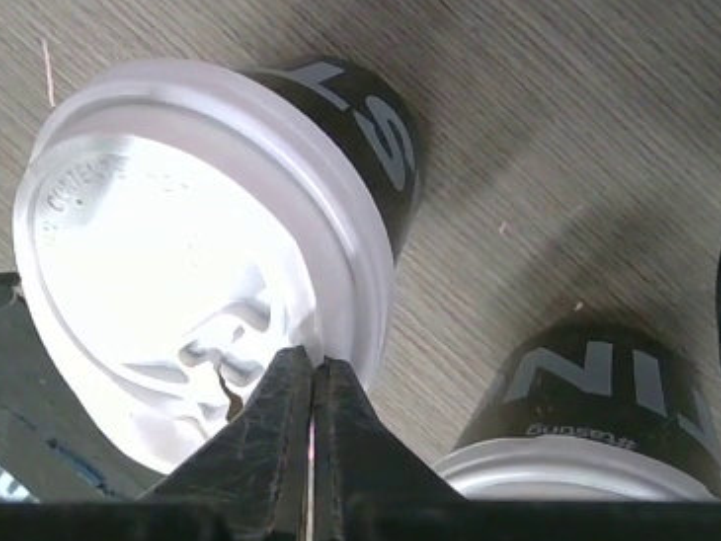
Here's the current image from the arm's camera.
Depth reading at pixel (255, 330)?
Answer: 15.0 centimetres
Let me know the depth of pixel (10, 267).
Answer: 32.4 centimetres
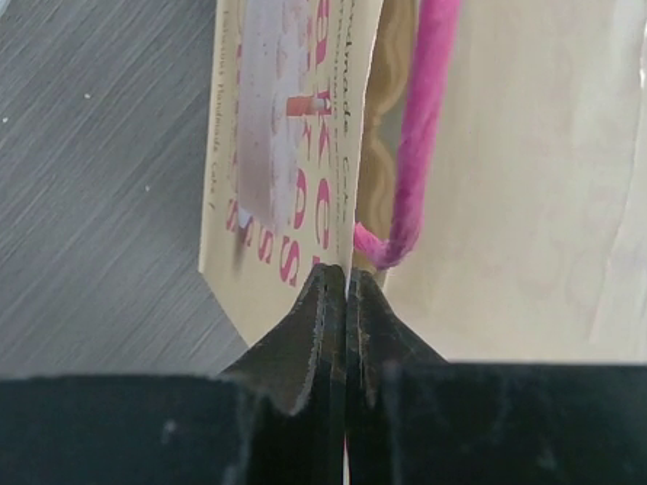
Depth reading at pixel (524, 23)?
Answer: 26.4 centimetres
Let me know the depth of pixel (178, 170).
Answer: 40.0 centimetres
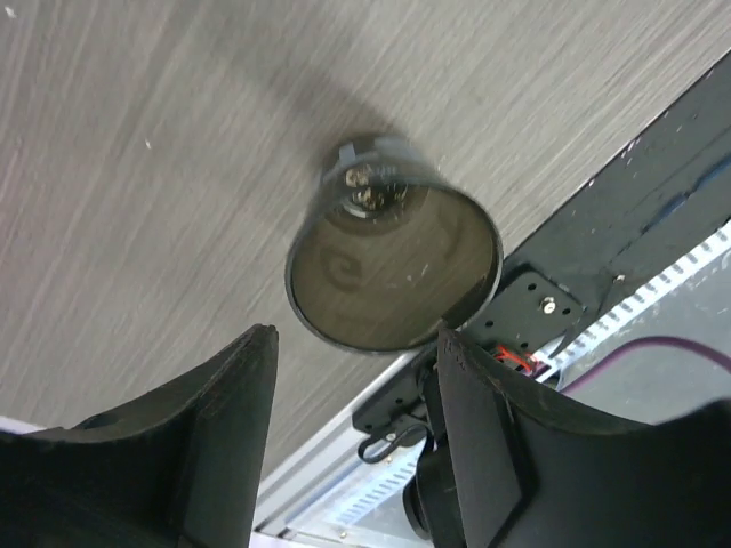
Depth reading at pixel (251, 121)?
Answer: 23.0 centimetres
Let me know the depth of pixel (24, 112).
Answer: 21.6 centimetres
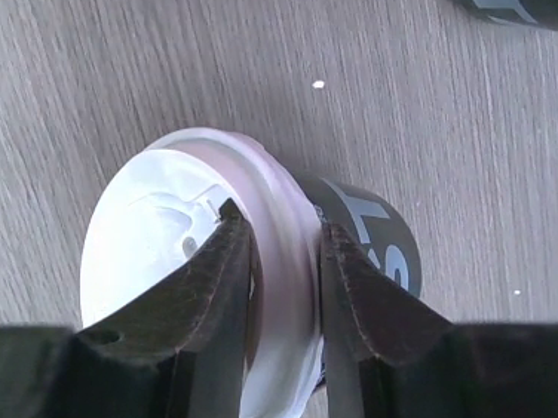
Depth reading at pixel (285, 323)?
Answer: 13.7 centimetres
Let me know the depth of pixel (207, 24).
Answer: 23.4 centimetres
